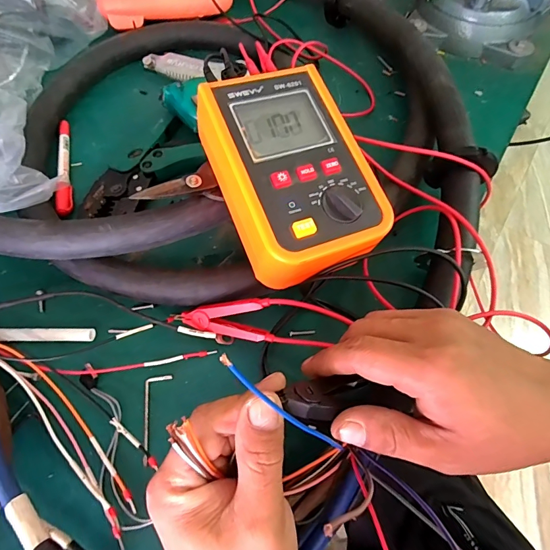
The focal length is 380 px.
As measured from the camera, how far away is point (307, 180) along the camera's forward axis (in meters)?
0.263

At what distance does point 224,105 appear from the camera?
0.272m

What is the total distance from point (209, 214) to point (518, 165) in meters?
1.540

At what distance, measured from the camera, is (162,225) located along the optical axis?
0.310m

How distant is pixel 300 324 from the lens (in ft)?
1.051

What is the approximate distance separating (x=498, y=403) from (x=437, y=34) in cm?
49.8

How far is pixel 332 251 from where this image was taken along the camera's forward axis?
25.3 cm

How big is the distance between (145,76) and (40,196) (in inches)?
9.95

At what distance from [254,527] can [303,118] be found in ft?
0.859

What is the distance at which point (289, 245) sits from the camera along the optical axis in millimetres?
244

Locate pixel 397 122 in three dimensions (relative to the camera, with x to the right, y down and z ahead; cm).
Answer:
(14.2, -17.7, 43.1)

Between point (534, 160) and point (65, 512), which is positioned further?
point (534, 160)

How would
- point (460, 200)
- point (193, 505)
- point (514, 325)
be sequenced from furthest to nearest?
point (514, 325) → point (460, 200) → point (193, 505)

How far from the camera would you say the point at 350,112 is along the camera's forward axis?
0.453 meters

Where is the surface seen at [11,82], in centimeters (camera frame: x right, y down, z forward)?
(-31.4, -23.0, 43.7)

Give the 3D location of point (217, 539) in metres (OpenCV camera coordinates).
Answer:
(-0.026, 0.119, 0.173)

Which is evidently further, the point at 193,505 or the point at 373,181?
the point at 373,181

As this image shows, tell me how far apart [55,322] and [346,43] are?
0.496 metres

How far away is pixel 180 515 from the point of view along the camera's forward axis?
17.8 centimetres

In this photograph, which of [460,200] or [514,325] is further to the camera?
[514,325]

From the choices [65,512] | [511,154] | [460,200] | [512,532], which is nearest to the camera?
[65,512]

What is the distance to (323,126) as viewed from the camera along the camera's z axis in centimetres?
28.4

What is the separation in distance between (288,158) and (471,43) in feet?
1.283
